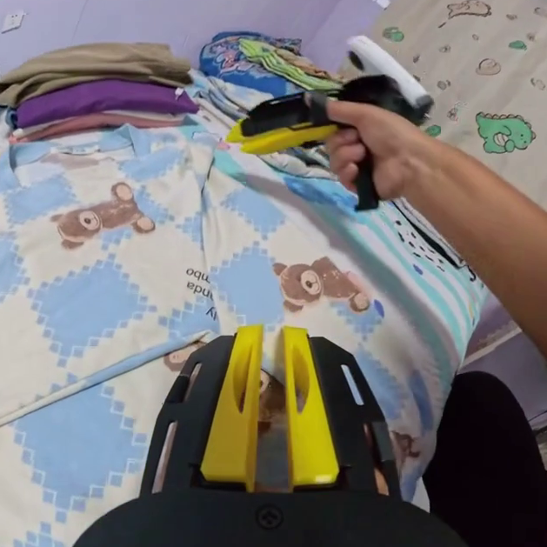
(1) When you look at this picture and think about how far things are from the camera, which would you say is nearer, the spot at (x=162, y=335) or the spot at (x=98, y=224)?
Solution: spot at (x=162, y=335)
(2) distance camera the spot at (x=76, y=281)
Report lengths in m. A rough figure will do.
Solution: 0.16
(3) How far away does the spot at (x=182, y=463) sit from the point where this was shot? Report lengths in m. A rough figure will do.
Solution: 0.05
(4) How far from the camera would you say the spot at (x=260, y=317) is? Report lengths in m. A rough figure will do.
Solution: 0.22
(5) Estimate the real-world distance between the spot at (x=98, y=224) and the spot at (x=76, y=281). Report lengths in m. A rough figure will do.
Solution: 0.08
